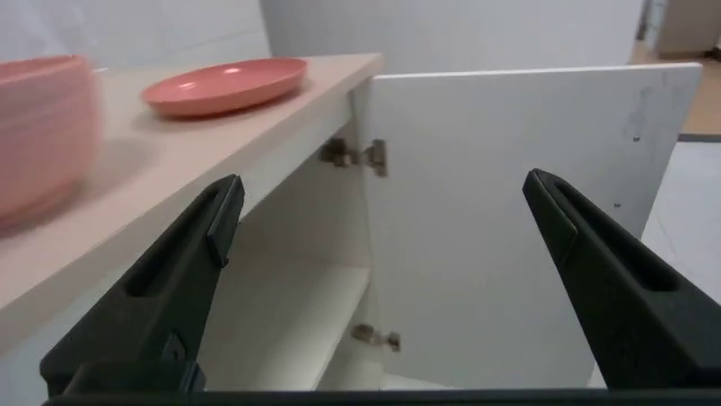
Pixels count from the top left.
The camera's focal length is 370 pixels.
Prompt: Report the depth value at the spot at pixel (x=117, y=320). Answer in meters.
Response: 0.072m from the camera.

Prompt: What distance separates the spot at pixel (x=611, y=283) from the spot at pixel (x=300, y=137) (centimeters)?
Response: Approximately 35.7cm.

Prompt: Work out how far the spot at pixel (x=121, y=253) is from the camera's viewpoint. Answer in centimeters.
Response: About 21.2cm from the camera.

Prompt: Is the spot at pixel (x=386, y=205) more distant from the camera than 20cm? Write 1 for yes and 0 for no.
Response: 1

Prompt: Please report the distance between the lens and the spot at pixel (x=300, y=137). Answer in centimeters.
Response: The spot at pixel (x=300, y=137) sits about 40.6cm away.

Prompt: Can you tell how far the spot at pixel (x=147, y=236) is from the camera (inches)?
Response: Its depth is about 8.9in.

